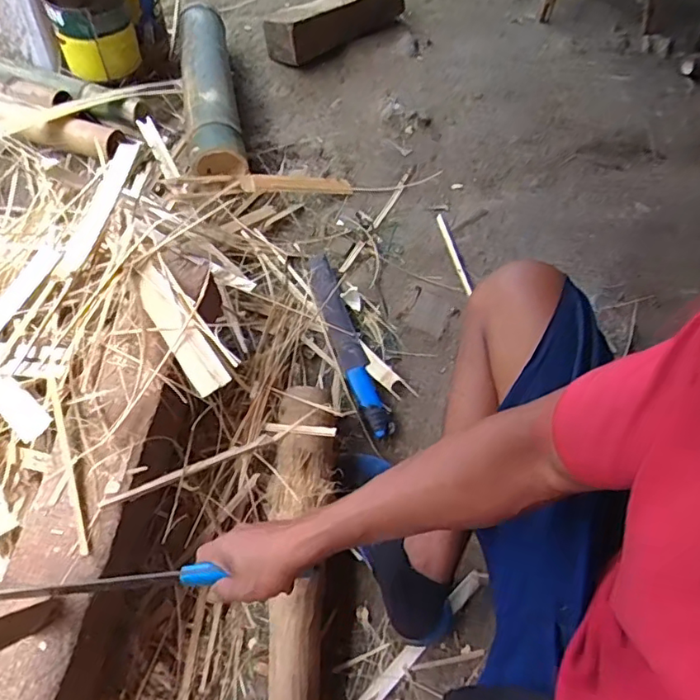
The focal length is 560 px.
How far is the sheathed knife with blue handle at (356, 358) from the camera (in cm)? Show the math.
Edges: (312, 258), (384, 438)
Actual size ≈ 33.3 cm
Size in pixels = √((384 − 312)² + (438 − 258)²) = 194 px
Distance from the camera = focal length × actual size ÷ size in pixels = 560 × 33.3 ÷ 194 = 96.1 cm
